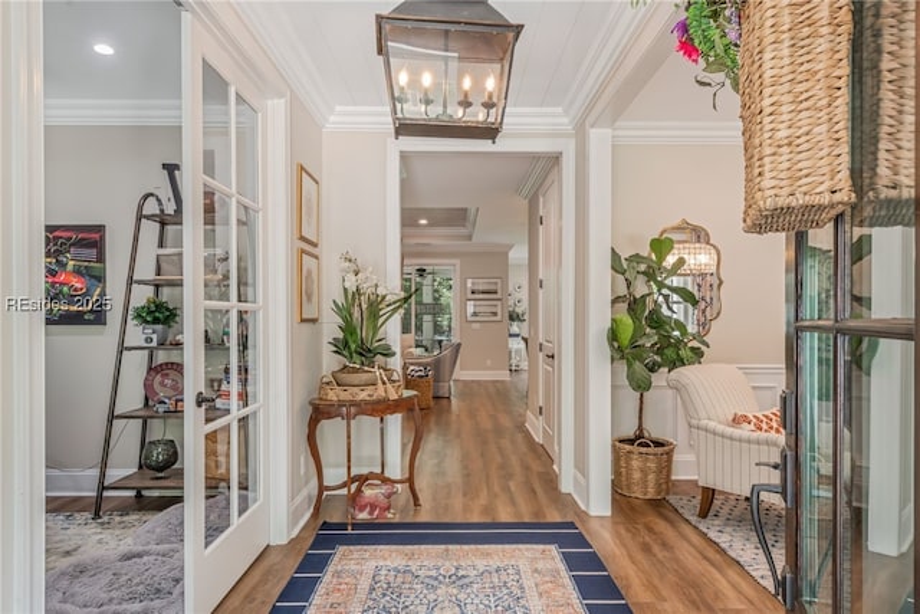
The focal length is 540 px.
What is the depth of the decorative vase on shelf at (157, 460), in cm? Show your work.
Edges: (160, 438), (160, 478)
Actual size ≈ 24.9 cm
Size in the image = 478 - 438 = 40 px
Distance = focal length · actual size / size in the image = 540 · 24.9 / 40 = 336.1 cm
